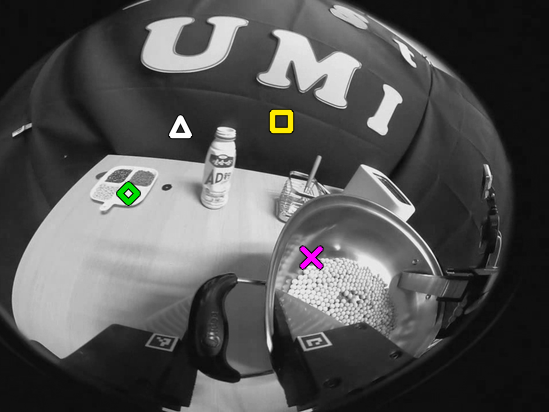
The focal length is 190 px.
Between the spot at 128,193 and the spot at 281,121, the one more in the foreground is the spot at 128,193.
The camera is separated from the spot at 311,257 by twenty-two centimetres.
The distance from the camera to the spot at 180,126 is fifty-one centimetres.
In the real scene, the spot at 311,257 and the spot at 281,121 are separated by fifty-five centimetres, point to point.
